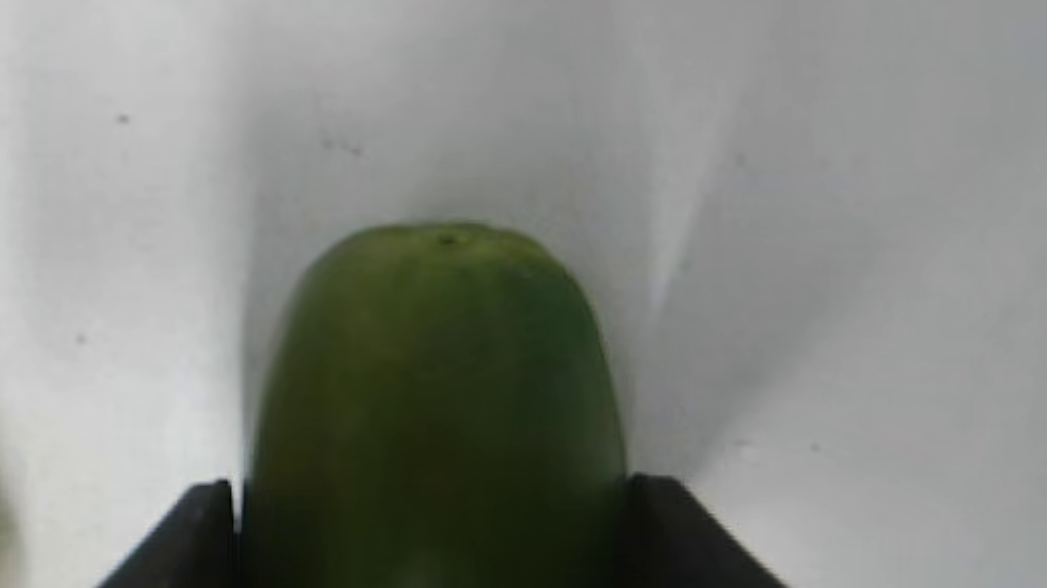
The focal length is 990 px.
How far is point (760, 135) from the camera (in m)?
0.113
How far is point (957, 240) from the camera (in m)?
0.114
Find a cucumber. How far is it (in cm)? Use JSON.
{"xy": [431, 500], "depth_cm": 9.4}
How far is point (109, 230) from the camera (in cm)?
12.8
